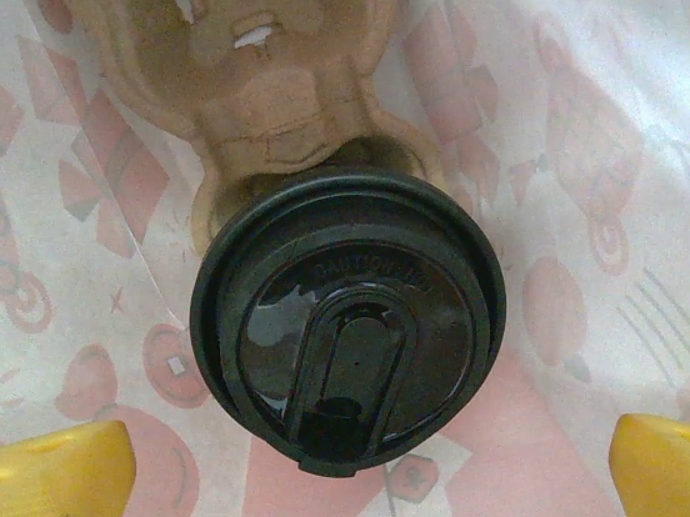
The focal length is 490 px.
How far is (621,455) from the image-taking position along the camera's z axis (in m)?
0.089

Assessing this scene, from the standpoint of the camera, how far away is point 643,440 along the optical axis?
8.2 centimetres

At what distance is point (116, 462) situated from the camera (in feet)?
0.297

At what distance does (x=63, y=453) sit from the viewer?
0.079 metres

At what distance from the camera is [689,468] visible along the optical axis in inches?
2.77

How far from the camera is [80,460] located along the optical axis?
0.081 metres

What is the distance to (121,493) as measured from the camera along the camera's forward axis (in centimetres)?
9.3

